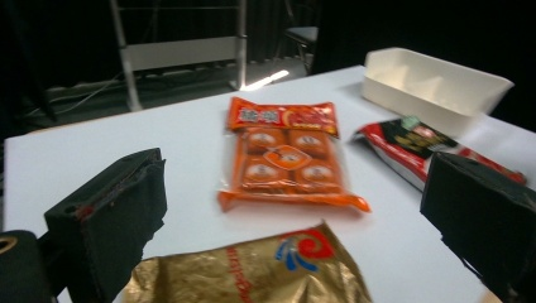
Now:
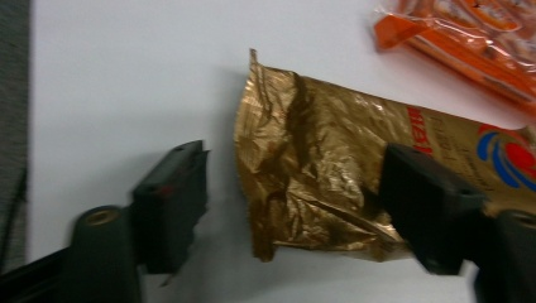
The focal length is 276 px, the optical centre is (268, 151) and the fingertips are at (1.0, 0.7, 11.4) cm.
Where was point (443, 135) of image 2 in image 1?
[250, 256]
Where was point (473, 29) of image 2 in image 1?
[274, 177]
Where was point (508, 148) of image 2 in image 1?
[299, 244]
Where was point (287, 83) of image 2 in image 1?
[154, 265]
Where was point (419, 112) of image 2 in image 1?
[234, 248]
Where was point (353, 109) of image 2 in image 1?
[189, 265]
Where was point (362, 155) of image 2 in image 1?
[190, 292]
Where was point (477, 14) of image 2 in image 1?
[279, 164]
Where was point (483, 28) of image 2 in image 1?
[281, 172]
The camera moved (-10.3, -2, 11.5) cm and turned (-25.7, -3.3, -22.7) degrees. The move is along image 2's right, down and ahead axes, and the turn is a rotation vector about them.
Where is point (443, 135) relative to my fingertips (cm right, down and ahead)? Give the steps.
In image 1: (250, 256)
Lens distortion: small
Corrected for the turn = (250, 256) rotated by (25.7, 3.3, 22.7) degrees = (253, 119)
Shift in x = 253 - 443 = -190 px
Pixels from centre = 253 - 268 = -15 px
Depth = (focal length * move right - pixels from centre * move ahead) / shift = (276 * (-10.3) - (-15) * 11.5) / (-190) = (-2842.8 - (-172.5)) / (-190) = -2670.3 / (-190) = 14.1 cm
Right of the camera = (x - centre x) * depth / focal length = (443 - 268) * 14.1 / 276 = 8.9 cm
Down from the camera = (y - centre y) * depth / focal length = (135 - 151) * 14.1 / 276 = -0.8 cm
From the fingertips = (right, down, depth) - fingertips = (8.9, -0.8, 14.1) - (1.0, 0.7, 11.4) = (7.9, -1.5, 2.7) cm
If I closed now, would that point be between the fingertips? no
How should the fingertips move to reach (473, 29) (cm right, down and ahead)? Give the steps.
In image 1: (274, 177)
Lens distortion: small
Corrected for the turn = (274, 177) rotated by (25.7, 3.3, 22.7) degrees = (305, 56)
Shift in x = 305 - 473 = -168 px
Pixels from centre = 305 - 268 = 37 px
Depth = (focal length * move right - pixels from centre * move ahead) / shift = (276 * (-10.3) - 37 * 11.5) / (-168) = (-2842.8 - 425.5) / (-168) = -3268.3 / (-168) = 19.5 cm
Right of the camera: about 14.7 cm
Down from the camera: about -8.8 cm
From the fingertips = (right, down, depth) - fingertips = (14.7, -8.8, 19.5) - (1.0, 0.7, 11.4) = (13.7, -9.5, 8.1) cm
If I closed now, would that point be between the fingertips? no
